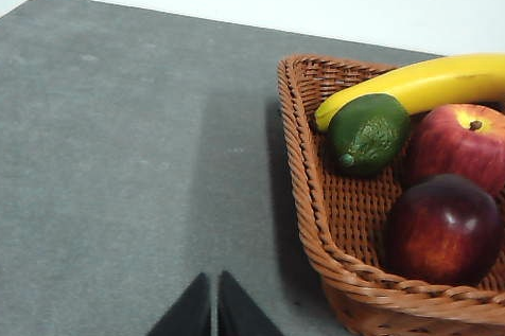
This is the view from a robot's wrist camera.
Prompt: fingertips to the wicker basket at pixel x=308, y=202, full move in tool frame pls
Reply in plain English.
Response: Measured from the fingertips in the tool frame, the wicker basket at pixel x=308, y=202 lies 4.8cm right, 3.3cm down and 12.5cm forward.

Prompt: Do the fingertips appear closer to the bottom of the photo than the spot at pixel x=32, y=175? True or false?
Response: True.

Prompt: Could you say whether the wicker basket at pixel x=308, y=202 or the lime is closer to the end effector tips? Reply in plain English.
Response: Relative to the fingertips, the closer of the wicker basket and the lime is the wicker basket.

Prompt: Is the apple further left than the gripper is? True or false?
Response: False.

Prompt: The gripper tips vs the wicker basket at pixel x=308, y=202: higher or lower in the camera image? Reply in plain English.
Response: In the camera image, the gripper tips appear lower than the wicker basket at pixel x=308, y=202.

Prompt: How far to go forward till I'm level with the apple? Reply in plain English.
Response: Along the tool axis, the apple sits beyond the tool tip by 19.8cm.

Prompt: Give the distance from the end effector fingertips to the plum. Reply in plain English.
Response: Straight-line range from the fingertips to the plum: 17.9cm.

